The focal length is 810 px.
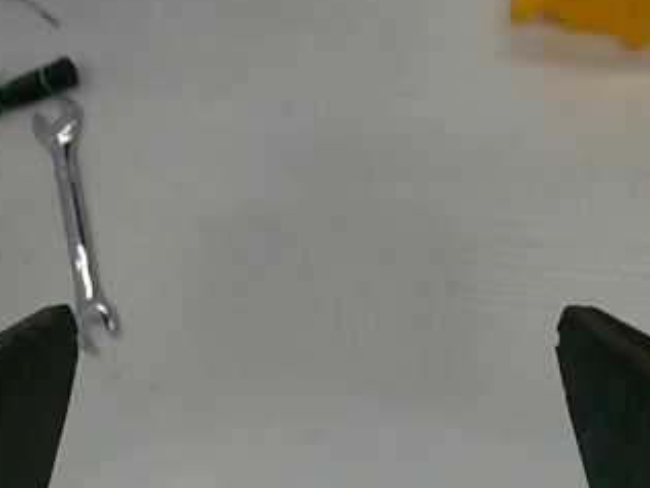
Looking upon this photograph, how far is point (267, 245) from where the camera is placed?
1.327ft

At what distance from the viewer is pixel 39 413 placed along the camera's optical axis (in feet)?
0.435

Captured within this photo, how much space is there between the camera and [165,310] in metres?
0.412

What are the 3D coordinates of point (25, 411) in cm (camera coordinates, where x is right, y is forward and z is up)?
(-4.7, 12.6, -2.6)

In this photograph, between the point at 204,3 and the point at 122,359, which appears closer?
the point at 122,359

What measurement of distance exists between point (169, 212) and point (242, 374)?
0.313 ft

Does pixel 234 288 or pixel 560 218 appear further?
pixel 234 288

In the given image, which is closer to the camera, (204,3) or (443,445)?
(443,445)

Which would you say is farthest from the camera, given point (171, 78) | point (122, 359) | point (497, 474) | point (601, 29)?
point (171, 78)

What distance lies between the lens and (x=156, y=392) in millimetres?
404

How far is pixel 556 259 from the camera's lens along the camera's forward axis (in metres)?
0.362

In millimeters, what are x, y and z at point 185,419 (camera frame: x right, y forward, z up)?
(-68, 396, -85)

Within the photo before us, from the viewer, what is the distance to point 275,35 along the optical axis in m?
0.430

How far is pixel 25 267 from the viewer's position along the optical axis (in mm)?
443

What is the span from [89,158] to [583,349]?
36.2 centimetres

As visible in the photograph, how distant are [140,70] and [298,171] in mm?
117

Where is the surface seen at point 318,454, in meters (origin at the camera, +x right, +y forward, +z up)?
(-0.003, 0.374, -0.096)

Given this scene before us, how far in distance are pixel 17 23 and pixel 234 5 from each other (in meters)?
0.145

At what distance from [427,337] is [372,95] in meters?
0.125

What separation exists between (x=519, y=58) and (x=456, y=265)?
0.106 m

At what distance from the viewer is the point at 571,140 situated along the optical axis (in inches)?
14.65

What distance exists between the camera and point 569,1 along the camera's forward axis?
34.6 centimetres

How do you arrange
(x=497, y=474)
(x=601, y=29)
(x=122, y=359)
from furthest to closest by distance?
1. (x=122, y=359)
2. (x=601, y=29)
3. (x=497, y=474)
